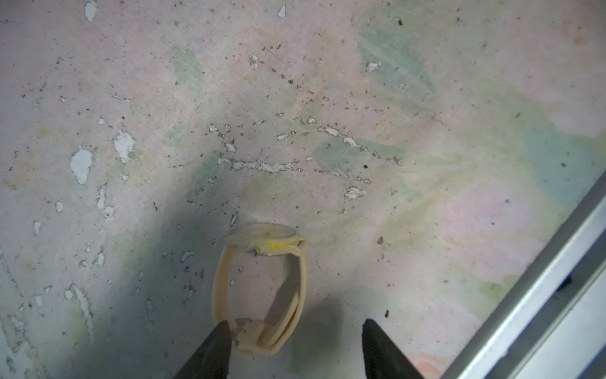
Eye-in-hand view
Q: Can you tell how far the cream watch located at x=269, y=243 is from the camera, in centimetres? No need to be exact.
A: ~12 cm
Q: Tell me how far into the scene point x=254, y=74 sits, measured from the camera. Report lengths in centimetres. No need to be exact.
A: ~12 cm
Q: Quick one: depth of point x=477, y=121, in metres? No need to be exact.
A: ~0.11 m
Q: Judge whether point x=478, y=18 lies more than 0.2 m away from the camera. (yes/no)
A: No
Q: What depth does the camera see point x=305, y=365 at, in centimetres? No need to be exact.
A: ~12 cm
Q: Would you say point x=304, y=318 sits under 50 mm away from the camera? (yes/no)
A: No
